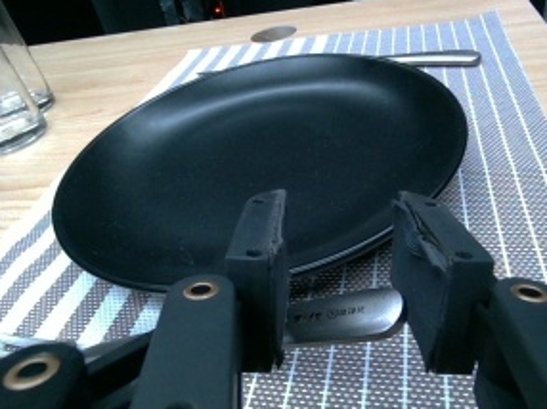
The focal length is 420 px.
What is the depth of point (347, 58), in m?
0.279
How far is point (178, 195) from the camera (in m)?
0.225
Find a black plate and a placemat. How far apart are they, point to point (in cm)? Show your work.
Black plate: at (337, 129), depth ≈ 24.7 cm
Placemat: at (349, 390), depth ≈ 13.6 cm
Difference in the image plane ≈ 10.9 cm
Depth difference = 24.7 − 13.6 = 11.1 cm
Straight-line distance = √(difference in the image plane² + depth difference²) = √(10.9² + 11.1²) = 15.6 cm
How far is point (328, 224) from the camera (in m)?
0.186
